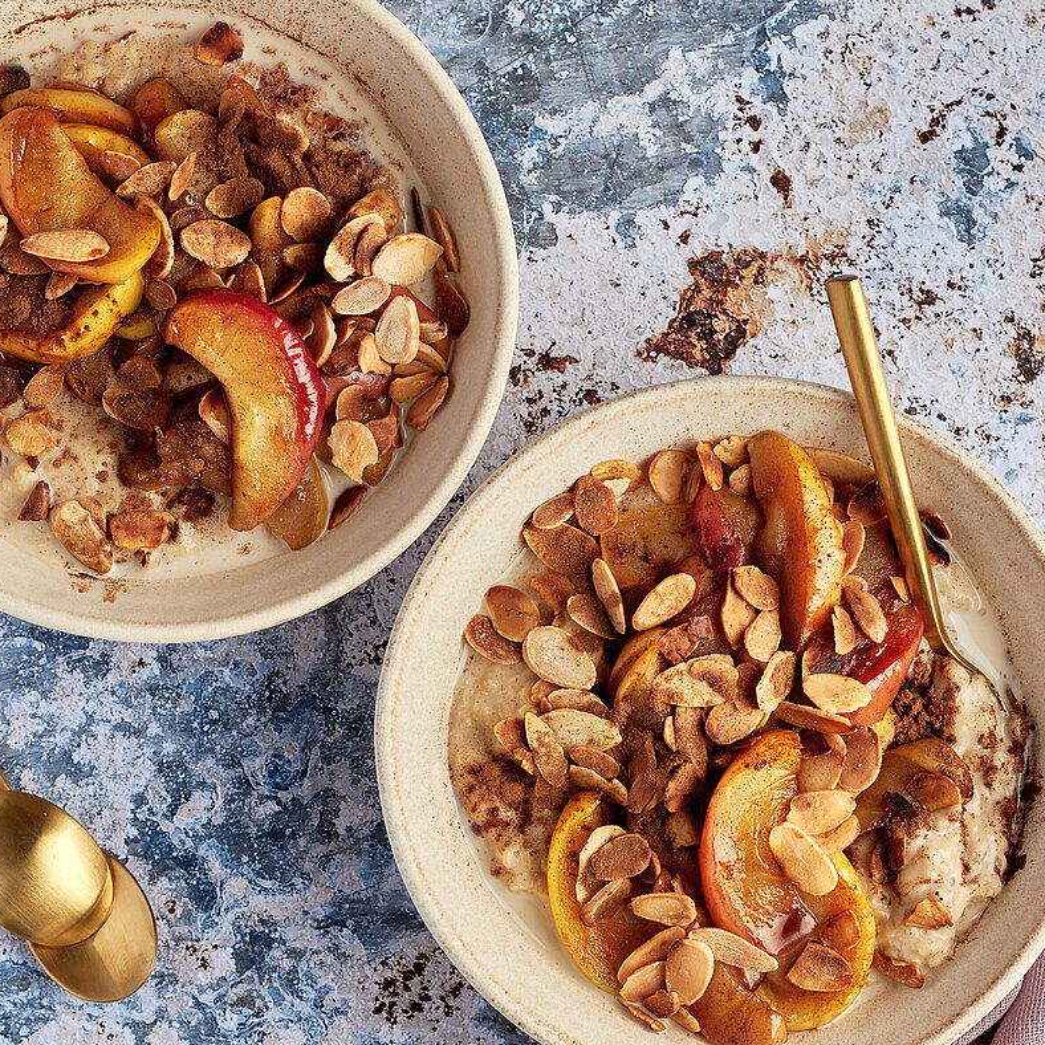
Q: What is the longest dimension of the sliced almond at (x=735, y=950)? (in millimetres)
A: Roughly 23 millimetres.
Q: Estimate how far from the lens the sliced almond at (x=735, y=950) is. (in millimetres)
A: Roughly 429 millimetres.
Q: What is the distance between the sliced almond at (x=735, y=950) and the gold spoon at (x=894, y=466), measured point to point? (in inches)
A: Roughly 5.1 inches.
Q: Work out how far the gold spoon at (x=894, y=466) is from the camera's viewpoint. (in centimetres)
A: Roughly 42.5 centimetres.
